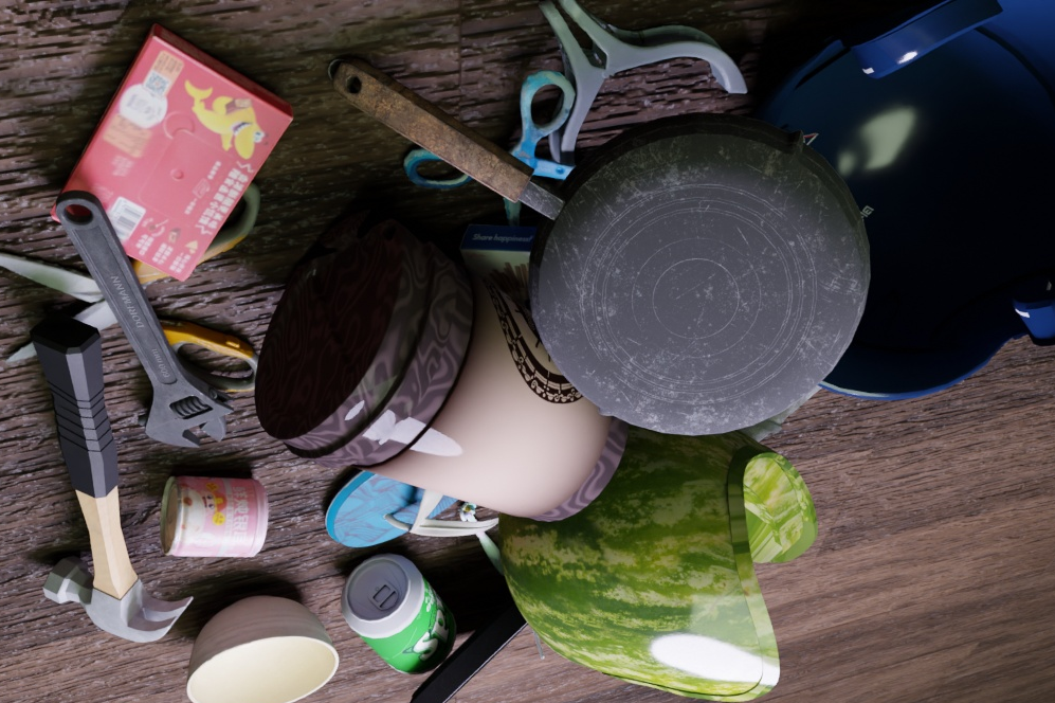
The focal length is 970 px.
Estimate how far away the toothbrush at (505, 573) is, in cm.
90.4
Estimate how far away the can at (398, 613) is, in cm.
101.2
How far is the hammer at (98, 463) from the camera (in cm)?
73.9
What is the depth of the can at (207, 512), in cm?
81.8
